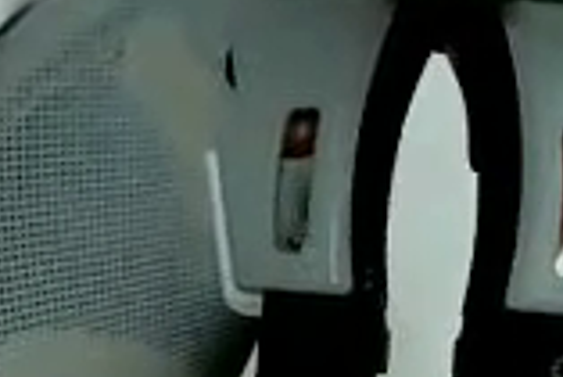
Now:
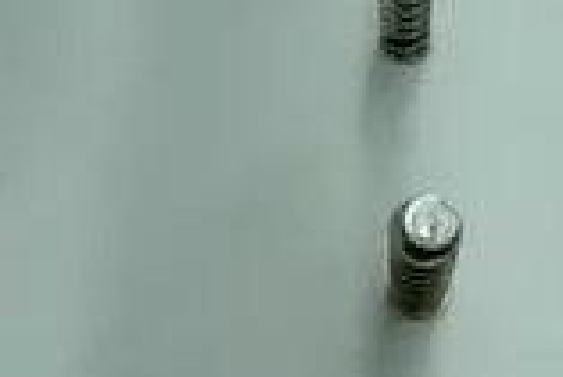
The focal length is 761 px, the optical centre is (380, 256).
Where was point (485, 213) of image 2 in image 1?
out of view
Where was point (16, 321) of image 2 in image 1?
out of view
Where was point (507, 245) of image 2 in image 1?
out of view
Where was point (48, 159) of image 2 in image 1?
out of view
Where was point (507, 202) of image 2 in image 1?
out of view
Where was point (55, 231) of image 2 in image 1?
out of view
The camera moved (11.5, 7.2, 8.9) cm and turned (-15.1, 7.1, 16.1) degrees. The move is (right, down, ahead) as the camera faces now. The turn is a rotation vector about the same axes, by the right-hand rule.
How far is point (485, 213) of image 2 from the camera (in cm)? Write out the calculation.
Match in image 1: out of view, so can't triangulate
Estimated depth: about 22.0 cm
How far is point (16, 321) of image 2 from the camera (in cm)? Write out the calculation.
Match in image 1: out of view, so can't triangulate
Estimated depth: about 21.2 cm
